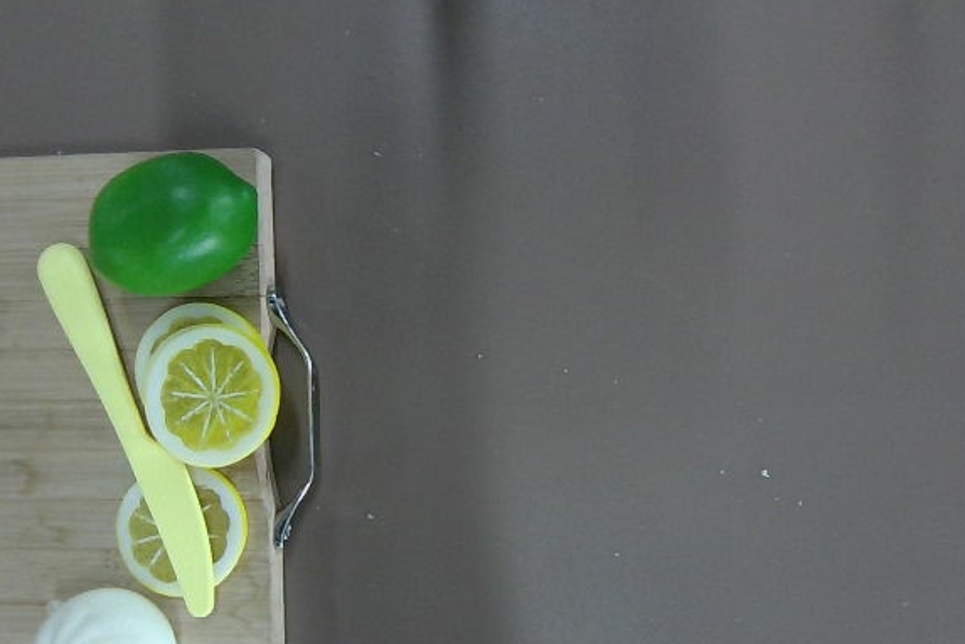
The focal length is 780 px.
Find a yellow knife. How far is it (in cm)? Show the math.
Position in the image: (66, 279)
Edges: (54, 244), (213, 596)
Size in the image = √((213 - 54)² + (596 - 244)²) = 386 px
Actual size ≈ 16.8 cm
Depth = focal length × actual size / size in the image = 780 × 16.8 / 386 = 33.9 cm
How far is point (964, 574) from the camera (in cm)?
33.8
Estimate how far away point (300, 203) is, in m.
0.35
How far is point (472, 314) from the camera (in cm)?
35.0
